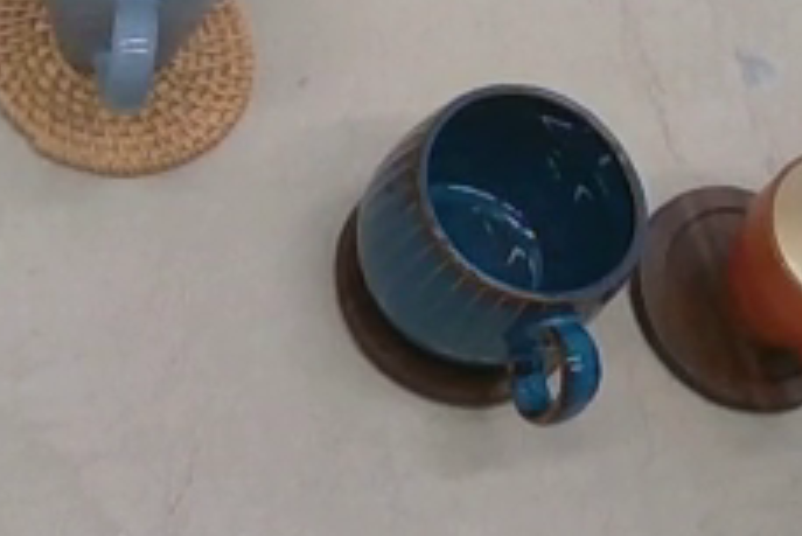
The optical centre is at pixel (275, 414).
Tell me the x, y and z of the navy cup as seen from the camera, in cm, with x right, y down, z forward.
(8.2, -6.9, 48.2)
